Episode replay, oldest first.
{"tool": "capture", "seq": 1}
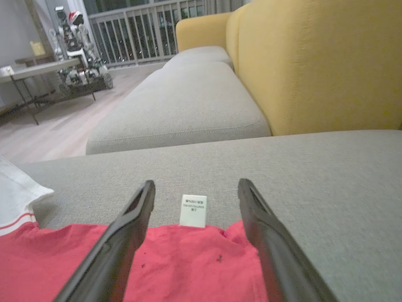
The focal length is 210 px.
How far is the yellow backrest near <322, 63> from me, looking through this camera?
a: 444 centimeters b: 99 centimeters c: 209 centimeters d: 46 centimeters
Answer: d: 46 centimeters
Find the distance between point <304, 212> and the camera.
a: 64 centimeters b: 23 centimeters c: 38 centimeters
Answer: b: 23 centimeters
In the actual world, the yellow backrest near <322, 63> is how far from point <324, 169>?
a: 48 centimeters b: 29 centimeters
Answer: b: 29 centimeters
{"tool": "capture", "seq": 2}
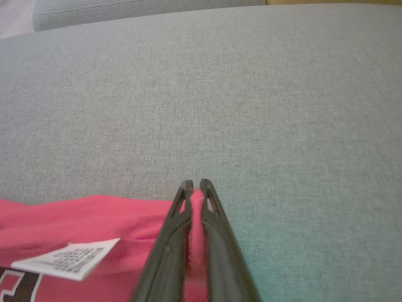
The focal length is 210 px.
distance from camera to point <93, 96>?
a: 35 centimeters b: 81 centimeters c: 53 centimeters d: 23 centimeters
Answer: d: 23 centimeters
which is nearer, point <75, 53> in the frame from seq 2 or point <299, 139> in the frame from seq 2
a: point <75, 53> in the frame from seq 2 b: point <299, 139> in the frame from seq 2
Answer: b: point <299, 139> in the frame from seq 2
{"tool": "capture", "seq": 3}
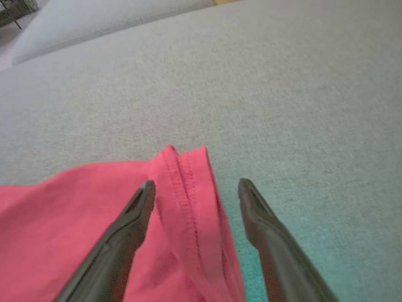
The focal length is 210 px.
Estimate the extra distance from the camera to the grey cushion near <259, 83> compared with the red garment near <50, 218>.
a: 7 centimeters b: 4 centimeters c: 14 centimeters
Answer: a: 7 centimeters
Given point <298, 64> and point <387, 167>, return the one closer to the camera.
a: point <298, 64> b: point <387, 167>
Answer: b: point <387, 167>
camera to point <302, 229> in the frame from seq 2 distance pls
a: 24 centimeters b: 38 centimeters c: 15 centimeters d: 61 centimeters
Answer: c: 15 centimeters
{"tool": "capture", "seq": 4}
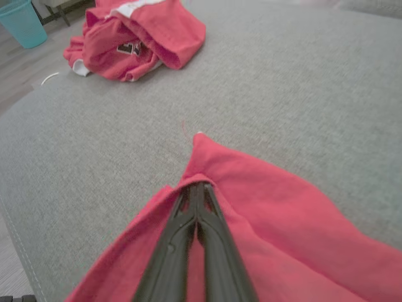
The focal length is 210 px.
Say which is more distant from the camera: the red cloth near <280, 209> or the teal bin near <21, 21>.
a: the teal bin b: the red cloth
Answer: a: the teal bin
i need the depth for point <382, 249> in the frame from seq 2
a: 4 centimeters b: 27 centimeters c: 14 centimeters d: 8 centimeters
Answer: c: 14 centimeters
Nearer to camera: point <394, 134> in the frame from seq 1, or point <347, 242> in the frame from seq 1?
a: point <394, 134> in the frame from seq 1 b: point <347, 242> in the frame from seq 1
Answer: b: point <347, 242> in the frame from seq 1
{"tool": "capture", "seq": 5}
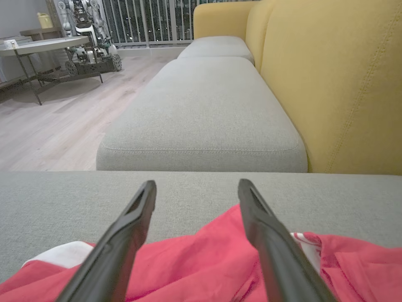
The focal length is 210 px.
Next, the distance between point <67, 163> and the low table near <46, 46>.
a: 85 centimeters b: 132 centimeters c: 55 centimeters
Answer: b: 132 centimeters
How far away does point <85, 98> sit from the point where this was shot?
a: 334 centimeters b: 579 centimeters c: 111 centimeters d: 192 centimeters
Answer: d: 192 centimeters
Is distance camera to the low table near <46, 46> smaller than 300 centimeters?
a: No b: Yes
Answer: b: Yes
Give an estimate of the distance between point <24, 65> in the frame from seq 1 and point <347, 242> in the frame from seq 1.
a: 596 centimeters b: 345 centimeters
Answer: b: 345 centimeters
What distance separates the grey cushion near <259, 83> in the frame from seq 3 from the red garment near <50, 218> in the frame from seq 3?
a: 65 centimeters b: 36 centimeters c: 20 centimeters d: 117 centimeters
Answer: c: 20 centimeters
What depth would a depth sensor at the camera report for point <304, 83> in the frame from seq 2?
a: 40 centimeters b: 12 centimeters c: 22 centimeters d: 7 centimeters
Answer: c: 22 centimeters
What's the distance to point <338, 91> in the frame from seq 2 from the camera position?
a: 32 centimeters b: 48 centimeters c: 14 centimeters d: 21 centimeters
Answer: d: 21 centimeters
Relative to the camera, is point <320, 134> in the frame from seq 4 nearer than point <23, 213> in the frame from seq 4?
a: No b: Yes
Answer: b: Yes
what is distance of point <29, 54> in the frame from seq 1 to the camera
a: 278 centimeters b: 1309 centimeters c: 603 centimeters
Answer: a: 278 centimeters
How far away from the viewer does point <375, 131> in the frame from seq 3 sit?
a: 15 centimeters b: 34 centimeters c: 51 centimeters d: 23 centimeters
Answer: a: 15 centimeters
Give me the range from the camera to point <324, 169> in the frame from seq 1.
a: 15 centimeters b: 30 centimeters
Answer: b: 30 centimeters
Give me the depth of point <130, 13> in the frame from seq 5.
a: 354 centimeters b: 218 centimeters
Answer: a: 354 centimeters
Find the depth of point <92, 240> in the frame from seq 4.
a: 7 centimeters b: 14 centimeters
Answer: b: 14 centimeters
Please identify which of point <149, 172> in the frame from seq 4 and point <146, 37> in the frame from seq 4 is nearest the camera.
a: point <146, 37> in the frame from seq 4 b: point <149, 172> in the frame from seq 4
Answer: b: point <149, 172> in the frame from seq 4
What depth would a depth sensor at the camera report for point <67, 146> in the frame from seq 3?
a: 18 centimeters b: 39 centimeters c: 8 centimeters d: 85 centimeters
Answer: a: 18 centimeters
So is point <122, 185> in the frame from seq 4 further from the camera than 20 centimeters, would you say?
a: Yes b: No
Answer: b: No
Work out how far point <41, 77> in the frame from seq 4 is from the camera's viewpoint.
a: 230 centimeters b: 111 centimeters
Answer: b: 111 centimeters
